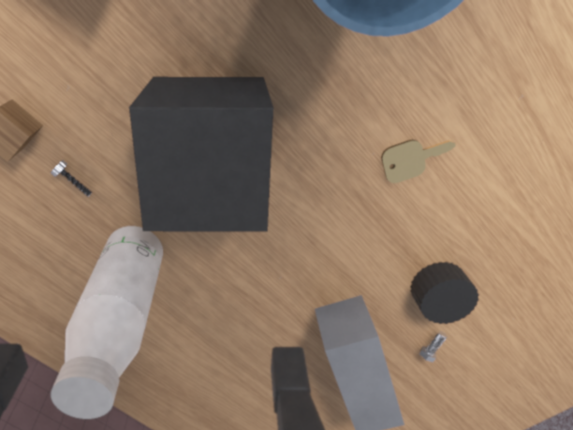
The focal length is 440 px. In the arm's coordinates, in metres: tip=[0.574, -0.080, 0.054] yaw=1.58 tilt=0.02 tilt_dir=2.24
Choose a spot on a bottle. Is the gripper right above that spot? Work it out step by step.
Bottle: at (108, 323)
Where the gripper would land: (183, 197)
Error right in the image ≈ -0.042 m
Error up in the image ≈ -0.063 m
Image right, in the arm's axes = (cos(yaw), sin(yaw)) = (cos(1.58), sin(1.58)) = (-0.009, 1.000)
Image up, in the arm's axes = (-sin(yaw), cos(yaw)) = (-1.000, -0.009)
Move = error right × image right + error up × image up = -0.042 × (-0.009, 1.000) + (-0.063) × (-1.000, -0.009) = (0.063, -0.041) m
Goal = tip + move = (0.574, -0.080) + (0.063, -0.041) = (0.637, -0.121) m
Distance to move = √(0.063² + (-0.041)²) = 0.075 m
Lined up (within 0.02 m)? 0.075 ≥ 0.02, so no
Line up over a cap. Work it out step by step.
Cap: at (444, 292)
Where the gripper would land: (183, 197)
Error right in the image ≈ 0.182 m
Error up in the image ≈ -0.102 m
Image right, in the arm's axes = (cos(yaw), sin(yaw)) = (cos(1.58), sin(1.58)) = (-0.009, 1.000)
Image up, in the arm's axes = (-sin(yaw), cos(yaw)) = (-1.000, -0.009)
Move = error right × image right + error up × image up = 0.182 × (-0.009, 1.000) + (-0.102) × (-1.000, -0.009) = (0.100, 0.183) m
Goal = tip + move = (0.574, -0.080) + (0.100, 0.183) = (0.674, 0.103) m
Distance to move = √(0.100² + 0.183²) = 0.209 m
Lined up already (within 0.02 m)? 0.209 ≥ 0.02, so no
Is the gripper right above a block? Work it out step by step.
Block: at (359, 365)
Where the gripper would land: (183, 197)
Error right in the image ≈ 0.120 m
Error up in the image ≈ -0.151 m
Image right, in the arm's axes = (cos(yaw), sin(yaw)) = (cos(1.58), sin(1.58)) = (-0.009, 1.000)
Image up, in the arm's axes = (-sin(yaw), cos(yaw)) = (-1.000, -0.009)
Move = error right × image right + error up × image up = 0.120 × (-0.009, 1.000) + (-0.151) × (-1.000, -0.009) = (0.150, 0.121) m
Goal = tip + move = (0.574, -0.080) + (0.150, 0.121) = (0.724, 0.041) m
Distance to move = √(0.150² + 0.121²) = 0.193 m
Lined up (within 0.02 m)? 0.193 ≥ 0.02, so no
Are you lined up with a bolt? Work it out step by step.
Bolt: at (70, 178)
Where the gripper would land: (183, 197)
Error right in the image ≈ -0.083 m
Error up in the image ≈ -0.018 m (measured parallel to the ground, though from here the point appears above the landing spot)
Image right, in the arm's axes = (cos(yaw), sin(yaw)) = (cos(1.58), sin(1.58)) = (-0.009, 1.000)
Image up, in the arm's axes = (-sin(yaw), cos(yaw)) = (-1.000, -0.009)
Move = error right × image right + error up × image up = -0.083 × (-0.009, 1.000) + (-0.018) × (-1.000, -0.009) = (0.019, -0.083) m
Goal = tip + move = (0.574, -0.080) + (0.019, -0.083) = (0.593, -0.163) m
Distance to move = √(0.019² + (-0.083)²) = 0.085 m
Lined up (within 0.02 m)? 0.085 ≥ 0.02, so no
